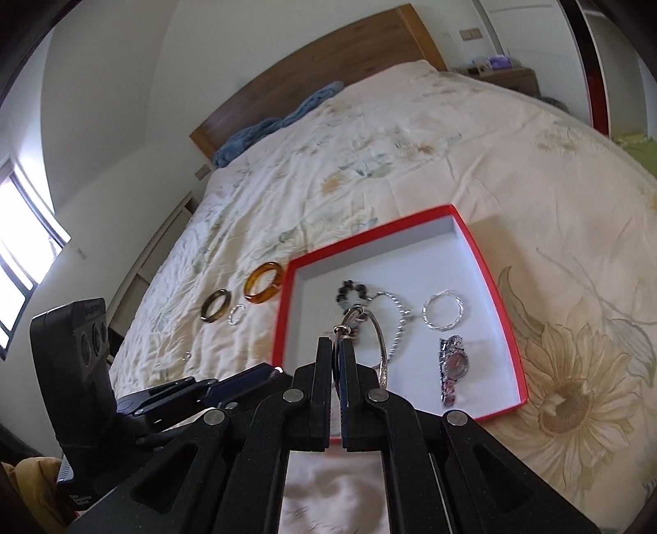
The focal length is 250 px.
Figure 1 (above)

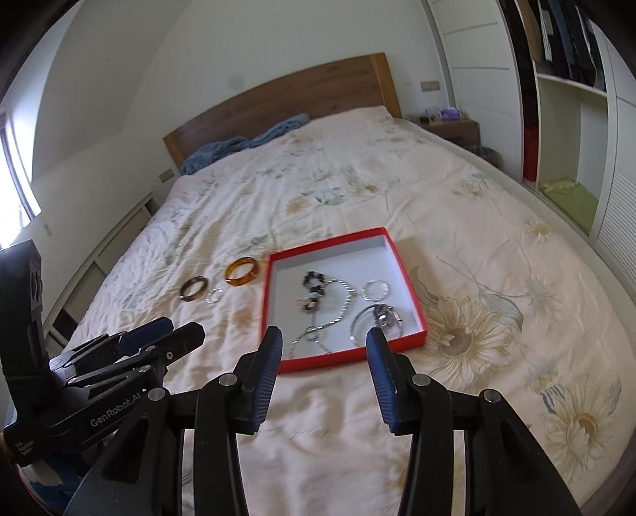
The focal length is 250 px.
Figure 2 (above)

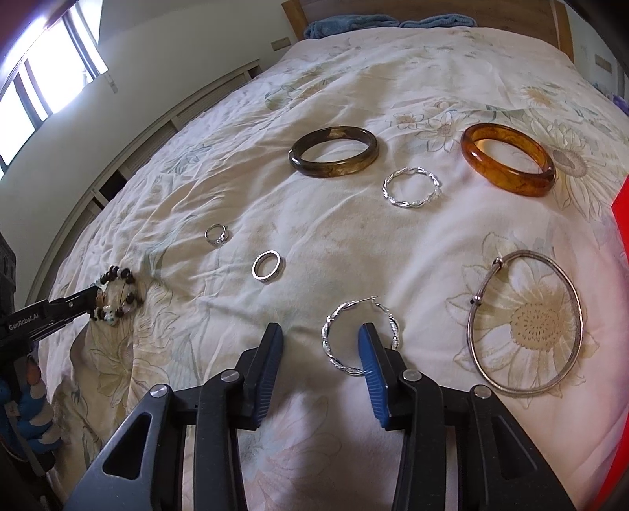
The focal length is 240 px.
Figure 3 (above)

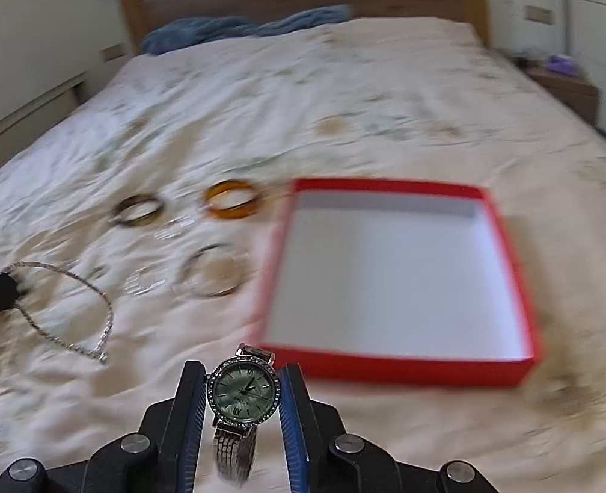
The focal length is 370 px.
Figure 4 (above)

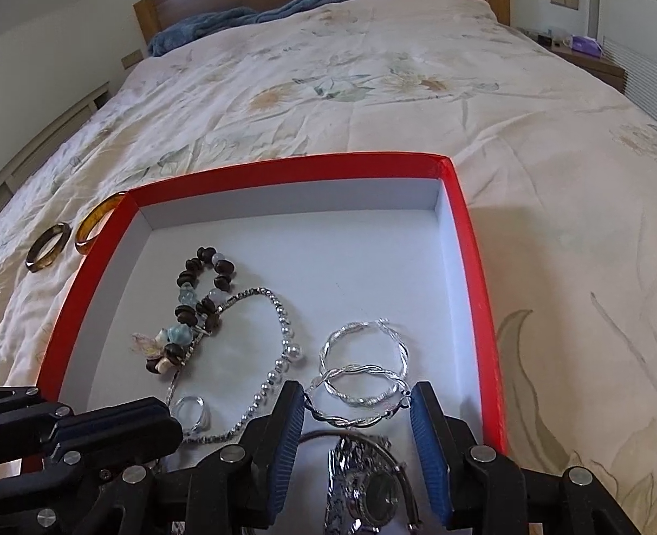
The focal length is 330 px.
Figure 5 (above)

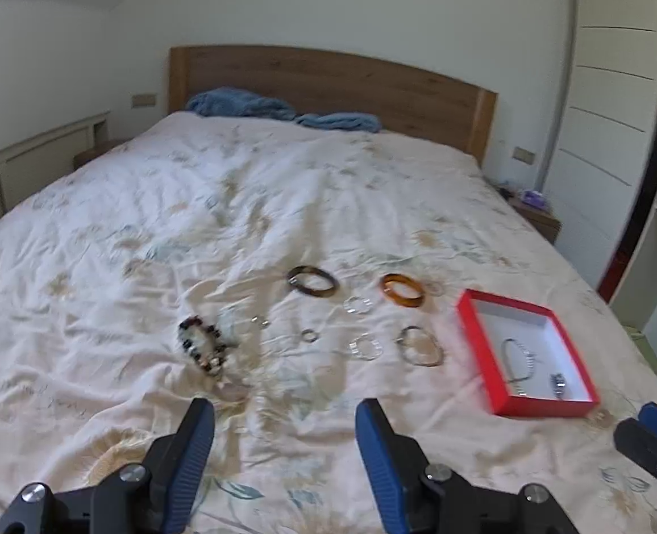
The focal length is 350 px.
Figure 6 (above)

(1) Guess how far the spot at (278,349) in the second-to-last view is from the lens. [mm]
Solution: 149
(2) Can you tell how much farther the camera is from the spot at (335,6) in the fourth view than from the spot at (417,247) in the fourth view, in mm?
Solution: 953
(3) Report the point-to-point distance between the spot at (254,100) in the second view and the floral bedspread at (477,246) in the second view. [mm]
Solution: 1802
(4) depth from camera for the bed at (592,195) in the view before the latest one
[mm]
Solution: 157
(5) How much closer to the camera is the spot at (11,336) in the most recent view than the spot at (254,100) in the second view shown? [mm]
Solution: 1128
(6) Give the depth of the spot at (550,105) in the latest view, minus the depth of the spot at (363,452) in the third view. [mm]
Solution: 1684
